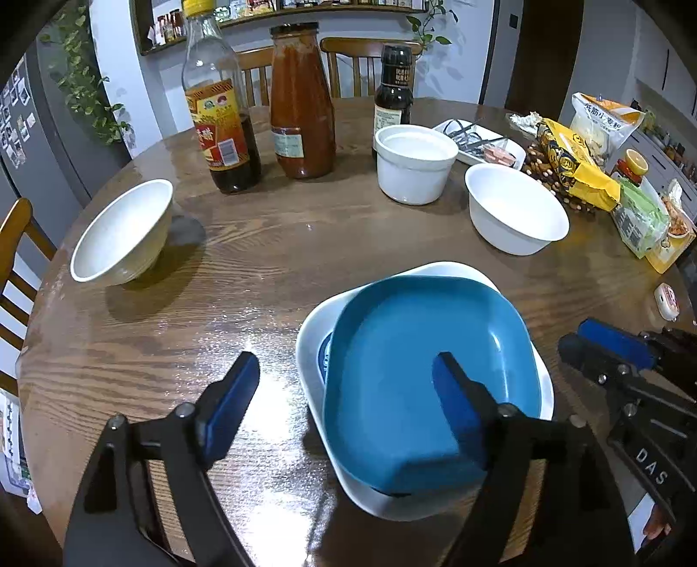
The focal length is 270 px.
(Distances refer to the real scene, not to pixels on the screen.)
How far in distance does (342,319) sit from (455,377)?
7.7cm

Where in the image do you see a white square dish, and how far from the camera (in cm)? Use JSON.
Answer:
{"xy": [314, 332], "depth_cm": 16.3}

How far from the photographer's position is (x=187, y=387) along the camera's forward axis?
159 mm

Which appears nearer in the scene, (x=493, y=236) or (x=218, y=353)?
(x=218, y=353)

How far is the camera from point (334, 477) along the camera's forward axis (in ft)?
0.427

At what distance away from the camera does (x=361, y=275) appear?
8.47 inches

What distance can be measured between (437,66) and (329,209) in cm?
142.1

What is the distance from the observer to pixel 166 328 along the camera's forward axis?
0.187m

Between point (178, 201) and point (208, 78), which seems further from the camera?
point (178, 201)

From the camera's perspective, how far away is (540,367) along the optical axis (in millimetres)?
139

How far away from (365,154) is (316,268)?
8.02 inches

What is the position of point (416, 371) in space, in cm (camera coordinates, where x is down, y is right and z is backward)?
(5.4, 4.2, -15.8)

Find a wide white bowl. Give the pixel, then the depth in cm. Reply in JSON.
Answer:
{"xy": [516, 218], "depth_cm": 25.0}

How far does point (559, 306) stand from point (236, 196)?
366 millimetres

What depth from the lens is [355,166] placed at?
31.3cm

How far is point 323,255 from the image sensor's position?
228 mm

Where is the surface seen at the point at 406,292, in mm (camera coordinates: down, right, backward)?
(4, 37, -174)

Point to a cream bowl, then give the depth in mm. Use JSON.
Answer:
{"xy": [122, 231], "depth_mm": 223}

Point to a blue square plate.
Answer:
[427, 375]

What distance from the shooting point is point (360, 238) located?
0.239 metres

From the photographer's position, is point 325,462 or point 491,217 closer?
point 325,462

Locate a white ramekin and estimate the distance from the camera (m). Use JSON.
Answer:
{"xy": [414, 162], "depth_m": 0.214}
